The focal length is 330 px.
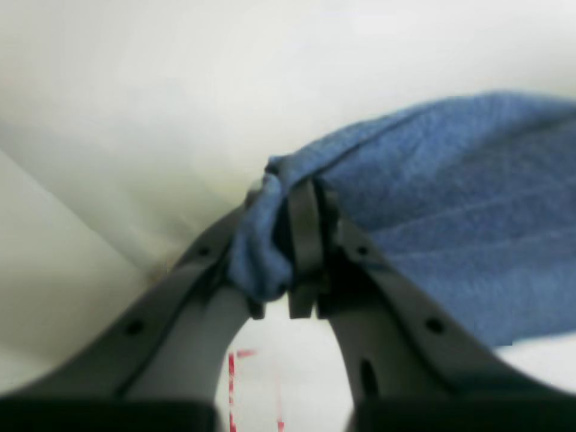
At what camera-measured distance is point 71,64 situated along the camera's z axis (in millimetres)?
487

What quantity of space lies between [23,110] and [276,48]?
42.5cm

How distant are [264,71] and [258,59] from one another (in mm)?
18

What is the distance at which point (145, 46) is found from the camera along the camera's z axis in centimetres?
47.5

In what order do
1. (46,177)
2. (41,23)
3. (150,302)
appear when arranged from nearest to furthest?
1. (150,302)
2. (41,23)
3. (46,177)

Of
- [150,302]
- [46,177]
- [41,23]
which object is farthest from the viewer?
[46,177]

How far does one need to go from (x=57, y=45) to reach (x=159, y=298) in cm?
56.7

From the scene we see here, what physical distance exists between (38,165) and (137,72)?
279mm

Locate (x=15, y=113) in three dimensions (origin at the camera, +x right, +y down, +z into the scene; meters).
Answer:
(-0.447, -0.169, 0.531)

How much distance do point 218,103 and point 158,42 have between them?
0.387ft

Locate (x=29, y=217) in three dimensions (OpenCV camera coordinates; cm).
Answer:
(-46.7, 0.3, 58.4)

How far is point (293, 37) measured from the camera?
18.75 inches

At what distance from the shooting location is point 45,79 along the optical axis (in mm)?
499

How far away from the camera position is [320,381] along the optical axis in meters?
0.52

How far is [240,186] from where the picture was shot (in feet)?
2.15

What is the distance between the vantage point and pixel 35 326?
545 mm

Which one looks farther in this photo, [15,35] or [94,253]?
[94,253]

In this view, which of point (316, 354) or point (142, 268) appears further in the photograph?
point (142, 268)

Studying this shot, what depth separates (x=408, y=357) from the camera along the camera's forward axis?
2.37 inches

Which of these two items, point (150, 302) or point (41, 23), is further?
point (41, 23)

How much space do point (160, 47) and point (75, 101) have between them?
0.574 ft

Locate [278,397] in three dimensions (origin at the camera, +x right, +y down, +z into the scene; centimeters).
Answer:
(-1.6, 29.0, 51.6)

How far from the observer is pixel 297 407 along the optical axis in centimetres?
49.9
